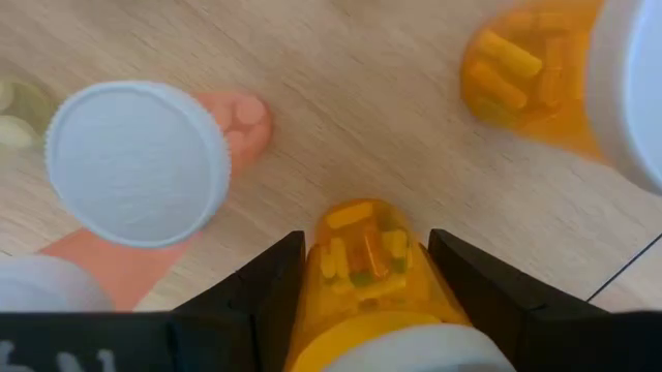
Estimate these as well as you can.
* **pixel column 286, row 27 camera depth:** 10.8 centimetres
* **distance from camera to the orange bottle at column 363, row 257:** 8.3 centimetres
* **closer to camera (the pink-bodied bottle at column 145, row 169 vs pixel column 611, row 209):** The pink-bodied bottle at column 145, row 169
